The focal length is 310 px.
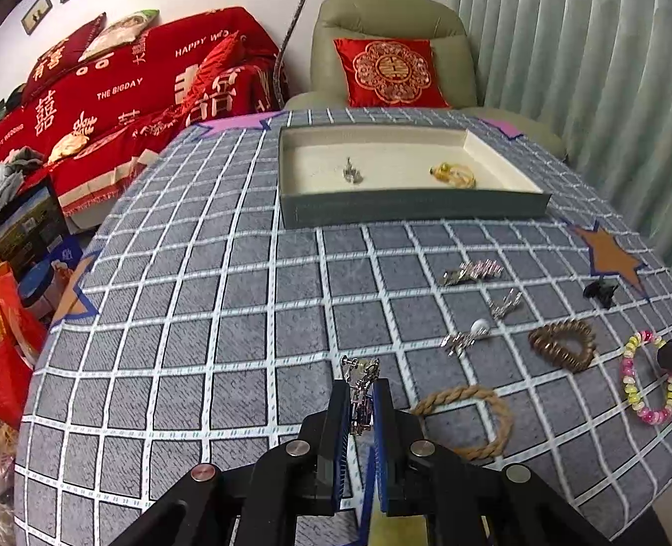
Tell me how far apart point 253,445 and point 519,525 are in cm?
13.6

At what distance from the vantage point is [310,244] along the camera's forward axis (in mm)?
255

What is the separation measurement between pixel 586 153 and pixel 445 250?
98.8 cm

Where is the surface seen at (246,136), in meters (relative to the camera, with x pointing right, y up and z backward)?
(-0.156, 0.236, -0.479)

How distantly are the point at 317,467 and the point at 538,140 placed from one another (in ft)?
3.77

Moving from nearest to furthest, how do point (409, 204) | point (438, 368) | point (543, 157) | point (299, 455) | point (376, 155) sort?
point (299, 455), point (438, 368), point (409, 204), point (376, 155), point (543, 157)

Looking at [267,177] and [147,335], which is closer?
[147,335]

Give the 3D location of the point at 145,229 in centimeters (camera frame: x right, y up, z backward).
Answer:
(-20.6, 5.2, -28.5)

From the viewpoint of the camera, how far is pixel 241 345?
0.19 metres

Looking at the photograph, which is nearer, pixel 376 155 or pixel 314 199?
pixel 314 199

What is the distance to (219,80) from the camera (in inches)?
32.33

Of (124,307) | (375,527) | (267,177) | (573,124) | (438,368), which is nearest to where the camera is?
(375,527)

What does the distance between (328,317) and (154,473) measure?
14.9 centimetres

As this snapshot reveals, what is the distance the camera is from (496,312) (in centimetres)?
20.0

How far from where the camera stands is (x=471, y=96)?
47.21 inches

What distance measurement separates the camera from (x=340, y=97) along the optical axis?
3.414 feet

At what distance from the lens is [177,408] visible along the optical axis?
0.499ft

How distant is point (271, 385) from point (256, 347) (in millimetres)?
28

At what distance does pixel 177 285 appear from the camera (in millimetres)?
225

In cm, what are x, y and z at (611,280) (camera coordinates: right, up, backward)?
(29.2, 0.3, -23.0)

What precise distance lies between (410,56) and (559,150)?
69.1 centimetres

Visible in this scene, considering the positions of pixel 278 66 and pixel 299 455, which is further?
pixel 278 66

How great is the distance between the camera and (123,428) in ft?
0.45
